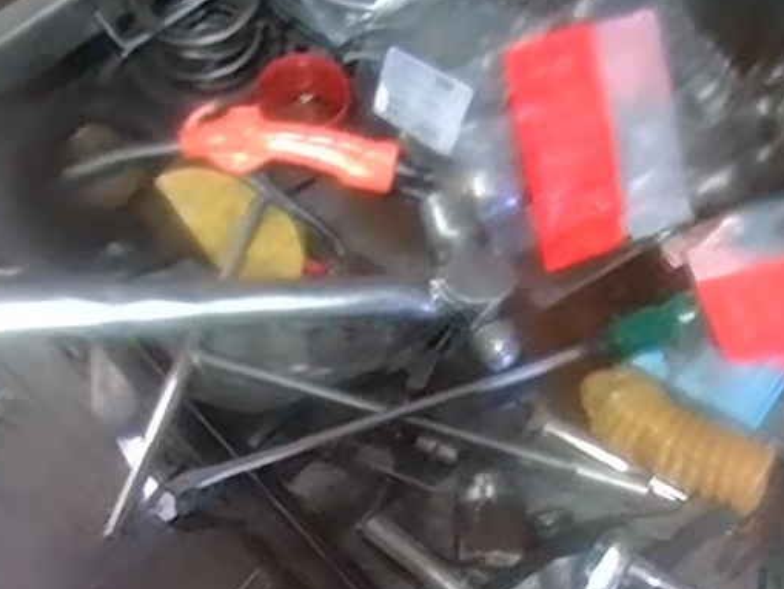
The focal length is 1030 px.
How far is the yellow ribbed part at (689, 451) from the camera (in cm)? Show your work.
Opposite edges: (580, 385), (767, 490)
Physical size parallel to the image plane: about 13.5 cm
Apparent size = sqrt((767 - 580)^2 + (490 - 385)^2) = 214 px
Distance = focal length * physical size / apparent size = 1030 * 13.5 / 214 = 65.0 cm
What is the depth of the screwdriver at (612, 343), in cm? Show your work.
Opposite edges: (174, 500), (697, 312)
Physical size parallel to the image plane: about 35.7 cm
Apparent size = sqrt((697 - 174)^2 + (500 - 312)^2) = 556 px
Distance = focal length * physical size / apparent size = 1030 * 35.7 / 556 = 66.1 cm
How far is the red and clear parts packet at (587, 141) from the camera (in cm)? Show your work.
Opposite edges: (572, 23), (616, 250)
Physical size parallel to the image plane: about 16.2 cm
Apparent size = sqrt((616 - 572)^2 + (250 - 23)^2) = 231 px
Distance = focal length * physical size / apparent size = 1030 * 16.2 / 231 = 72.2 cm
